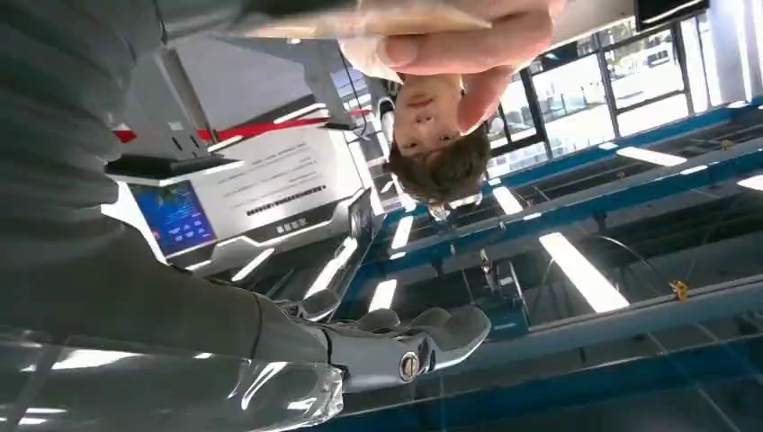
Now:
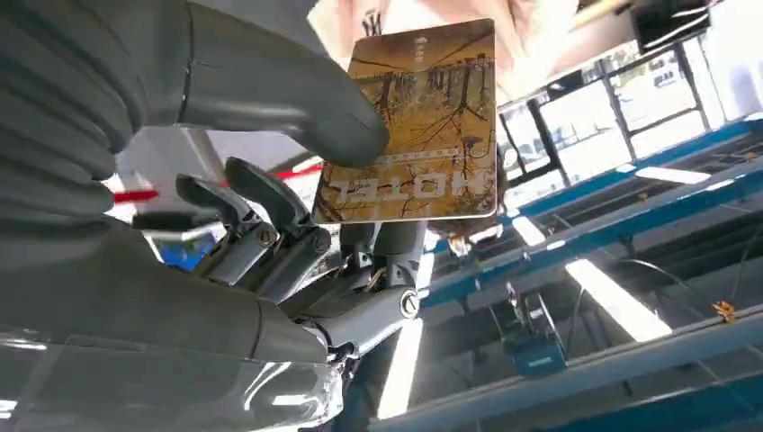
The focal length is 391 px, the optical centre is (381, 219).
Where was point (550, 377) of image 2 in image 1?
[512, 340]
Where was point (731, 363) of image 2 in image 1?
[677, 336]
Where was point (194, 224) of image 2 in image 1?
[173, 172]
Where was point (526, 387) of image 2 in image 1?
[490, 348]
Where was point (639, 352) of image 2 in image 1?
[597, 322]
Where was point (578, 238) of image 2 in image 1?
[554, 211]
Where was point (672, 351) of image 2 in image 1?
[627, 323]
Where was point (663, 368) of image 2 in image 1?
[617, 338]
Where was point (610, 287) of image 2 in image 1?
[578, 260]
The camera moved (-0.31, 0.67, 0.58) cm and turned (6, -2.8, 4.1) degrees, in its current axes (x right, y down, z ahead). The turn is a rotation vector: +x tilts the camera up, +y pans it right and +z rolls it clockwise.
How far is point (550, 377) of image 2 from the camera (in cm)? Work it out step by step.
Same point in image 1: (512, 340)
Lens distortion: small
Corrected for the turn = (512, 340) rotated by (-6, 2.8, -4.1) degrees = (550, 378)
Parallax in y = 378 - 377 = 1 px, too small to triangulate
Estimated depth ≈ 212.3 cm
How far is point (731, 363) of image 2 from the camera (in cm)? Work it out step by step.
Same point in image 1: (677, 336)
Lens distortion: small
Corrected for the turn = (677, 336) rotated by (-6, 2.8, -4.1) degrees = (730, 364)
Parallax in x = 730 - 731 = -1 px, too small to triangulate
Estimated depth ≈ 196.0 cm
